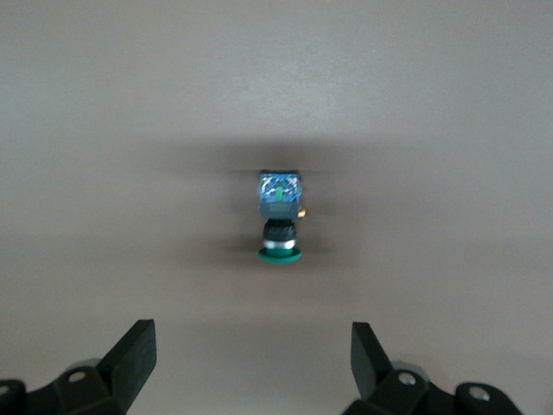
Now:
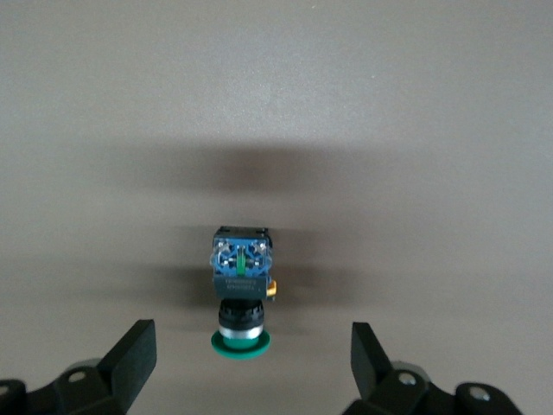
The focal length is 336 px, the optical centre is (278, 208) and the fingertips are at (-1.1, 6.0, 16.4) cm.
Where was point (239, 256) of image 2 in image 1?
[278, 187]
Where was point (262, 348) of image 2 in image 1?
[295, 256]
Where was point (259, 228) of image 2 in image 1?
[292, 170]
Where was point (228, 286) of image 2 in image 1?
[270, 209]
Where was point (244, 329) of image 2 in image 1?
[282, 241]
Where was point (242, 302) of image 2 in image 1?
[281, 221]
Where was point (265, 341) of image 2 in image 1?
[297, 252]
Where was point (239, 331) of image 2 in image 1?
[279, 242]
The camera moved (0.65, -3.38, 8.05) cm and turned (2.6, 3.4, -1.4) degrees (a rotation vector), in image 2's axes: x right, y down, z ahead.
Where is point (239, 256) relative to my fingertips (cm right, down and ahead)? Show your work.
Same point in image 1: (278, 187)
Lens distortion: small
With the camera's turn undone = (278, 187) rotated by (-2.6, -3.4, 1.4) degrees = (258, 202)
Shift in y = 202 − 256 = -54 px
Pixels from centre = 202 − 208 = -6 px
Depth = (focal length × move down − pixels from centre × move ahead) / shift = (336 × (-3.38) − (-6) × 8.05) / (-54) = (-1135.68 − (-48.3)) / (-54) = -1087.38 / (-54) = 20.1 cm
Right of the camera = (x − centre x) × depth / focal length = (239 − 278) × 20.1 / 336 = -2.3 cm
Down from the camera = (y − centre y) × depth / focal length = (256 − 208) × 20.1 / 336 = 2.9 cm
From the fingertips = (right, down, depth) − fingertips = (-2.3, 2.9, 20.1) − (-1.1, 6.0, 16.4) = (-1.2, -3.1, 3.7) cm
Between the fingers? no
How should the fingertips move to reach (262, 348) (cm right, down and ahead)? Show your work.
Same point in image 1: (295, 256)
Lens distortion: small
With the camera's turn undone = (295, 256) rotated by (-2.6, -3.4, 1.4) degrees = (274, 272)
Shift in y = 272 − 348 = -76 px
Pixels from centre = 272 − 208 = 64 px
Depth = (focal length × move down − pixels from centre × move ahead) / shift = (336 × (-3.38) − 64 × 8.05) / (-76) = (-1135.68 − 515.2) / (-76) = -1650.88 / (-76) = 21.7 cm
Right of the camera = (x − centre x) × depth / focal length = (262 − 278) × 21.7 / 336 = -1.0 cm
Down from the camera = (y − centre y) × depth / focal length = (348 − 208) × 21.7 / 336 = 9.0 cm
From the fingertips = (right, down, depth) − fingertips = (-1.0, 9.0, 21.7) − (-1.1, 6.0, 16.4) = (0.1, 3.0, 5.3) cm
Between the fingers? no
